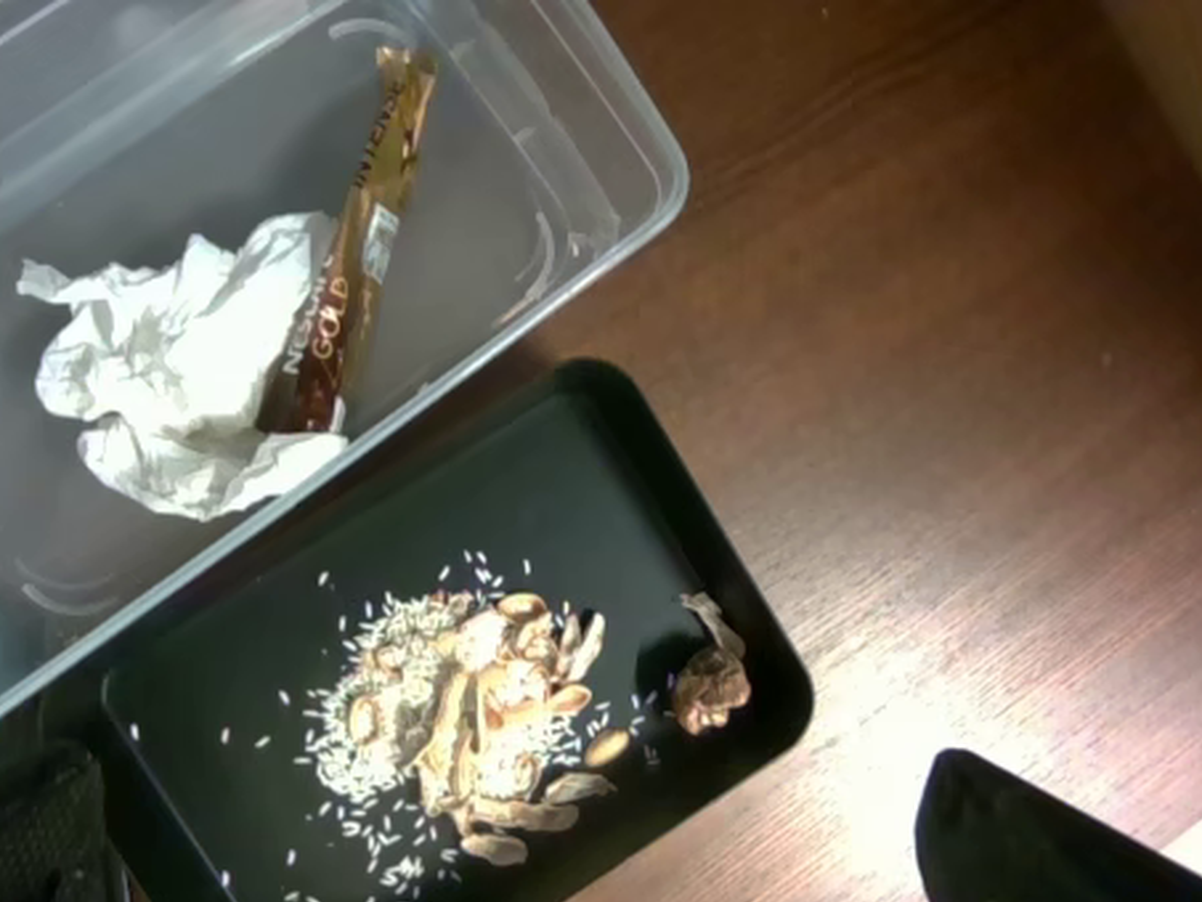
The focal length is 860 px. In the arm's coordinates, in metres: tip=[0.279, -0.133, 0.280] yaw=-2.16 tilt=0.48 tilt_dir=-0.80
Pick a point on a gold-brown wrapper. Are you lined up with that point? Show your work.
Gold-brown wrapper: pixel (319, 362)
Going straight down, the gripper lands at: (436, 582)
Error right in the picture ≈ -0.046 m
Error up in the picture ≈ 0.088 m
Picture right, in the arm's axes = (cos(yaw), sin(yaw)) = (cos(-2.16), sin(-2.16)) = (-0.556, -0.831)
Picture up, in the arm's axes = (-sin(yaw), cos(yaw)) = (0.831, -0.556)
Move = error right × picture right + error up × picture up = -0.046 × (-0.556, -0.831) + 0.088 × (0.831, -0.556) = (0.099, -0.011) m
Goal = tip + move = (0.279, -0.133) + (0.099, -0.011) = (0.378, -0.144) m
Length of the move = √(0.099² + (-0.011)²) = 0.100 m
Lined up (within 0.02 m)? 0.100 ≥ 0.02, so no
